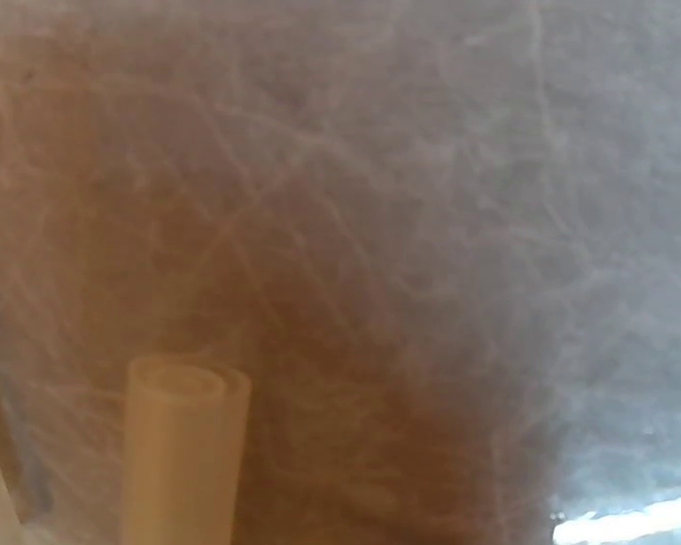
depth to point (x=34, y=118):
77 millimetres
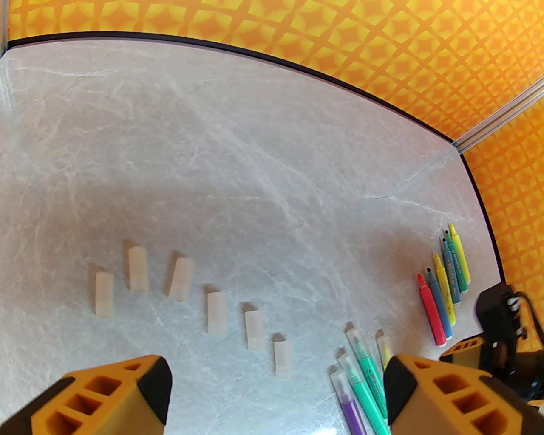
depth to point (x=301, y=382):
240 millimetres
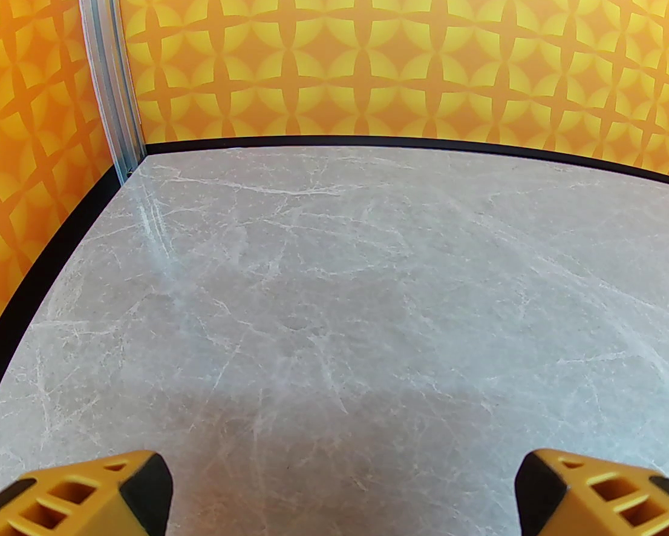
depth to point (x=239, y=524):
149 millimetres
